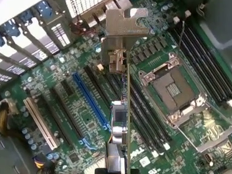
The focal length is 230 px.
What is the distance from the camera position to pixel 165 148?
1.099ft

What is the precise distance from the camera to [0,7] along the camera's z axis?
20.7cm

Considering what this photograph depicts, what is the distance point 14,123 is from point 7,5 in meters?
0.199

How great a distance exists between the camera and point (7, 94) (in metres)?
0.350

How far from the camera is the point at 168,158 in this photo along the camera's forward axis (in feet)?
1.150

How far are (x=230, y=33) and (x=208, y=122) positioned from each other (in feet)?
0.432

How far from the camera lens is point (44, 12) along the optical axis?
0.240 meters

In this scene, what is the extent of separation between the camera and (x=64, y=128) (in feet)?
1.143

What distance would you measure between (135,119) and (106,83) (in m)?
0.070

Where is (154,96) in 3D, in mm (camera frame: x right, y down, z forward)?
(57, 14, 360)

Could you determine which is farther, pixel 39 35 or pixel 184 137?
pixel 184 137

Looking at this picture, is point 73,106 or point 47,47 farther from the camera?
point 73,106

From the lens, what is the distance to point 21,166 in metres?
0.302

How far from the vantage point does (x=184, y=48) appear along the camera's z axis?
14.49 inches

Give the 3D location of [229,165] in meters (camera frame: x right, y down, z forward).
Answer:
(0.167, 0.116, 0.355)

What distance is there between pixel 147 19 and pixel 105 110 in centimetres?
15.9

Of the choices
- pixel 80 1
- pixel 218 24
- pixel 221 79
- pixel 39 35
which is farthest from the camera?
pixel 221 79

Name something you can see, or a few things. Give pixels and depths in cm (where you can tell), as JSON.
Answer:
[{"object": "gpu", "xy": [119, 119]}, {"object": "square CPU socket", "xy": [173, 87], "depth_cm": 36.3}]
